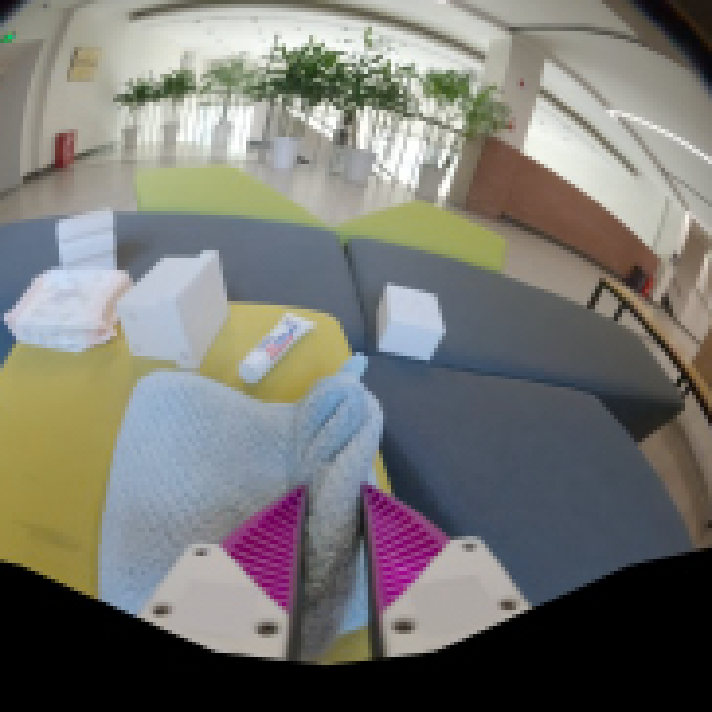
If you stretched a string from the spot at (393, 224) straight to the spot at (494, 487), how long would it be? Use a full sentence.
The direct distance between the spot at (393, 224) and the spot at (494, 487) works out to 0.92 m.
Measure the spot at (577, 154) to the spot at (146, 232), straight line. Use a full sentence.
distance from the spot at (577, 154) to the spot at (146, 232) is roughly 6.14 m
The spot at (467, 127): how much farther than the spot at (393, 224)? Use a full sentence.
The spot at (467, 127) sits deeper in the scene than the spot at (393, 224), by 2.38 m.
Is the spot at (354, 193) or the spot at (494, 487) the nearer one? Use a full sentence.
Weighing the spot at (354, 193) against the spot at (494, 487) for camera distance, the nearer is the spot at (494, 487).
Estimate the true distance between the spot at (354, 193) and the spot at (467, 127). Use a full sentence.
The spot at (467, 127) lies at a distance from the spot at (354, 193) of about 1.94 m.
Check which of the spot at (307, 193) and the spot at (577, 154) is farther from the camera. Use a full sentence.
Between the spot at (307, 193) and the spot at (577, 154), the more distant from the lens is the spot at (577, 154).
